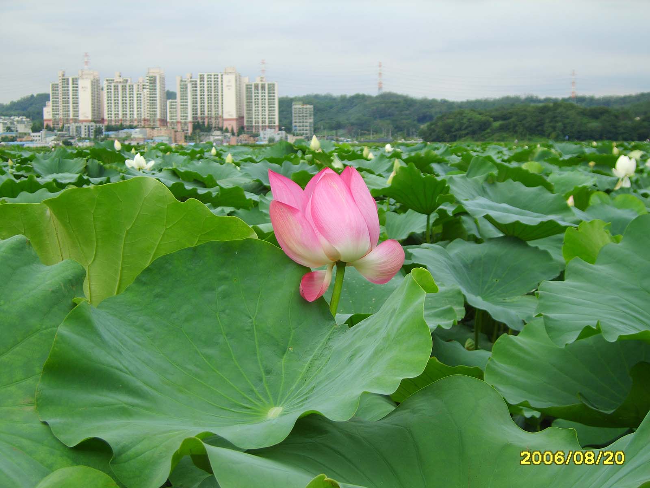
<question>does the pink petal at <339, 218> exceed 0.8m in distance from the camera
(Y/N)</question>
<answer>Y</answer>
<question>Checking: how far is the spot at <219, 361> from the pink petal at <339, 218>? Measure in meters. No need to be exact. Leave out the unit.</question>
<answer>0.24</answer>
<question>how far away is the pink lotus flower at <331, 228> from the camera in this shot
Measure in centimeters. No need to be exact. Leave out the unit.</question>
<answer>112</answer>
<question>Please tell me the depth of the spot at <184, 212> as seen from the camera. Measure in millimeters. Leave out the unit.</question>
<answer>1197</answer>
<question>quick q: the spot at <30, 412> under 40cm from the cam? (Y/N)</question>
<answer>N</answer>
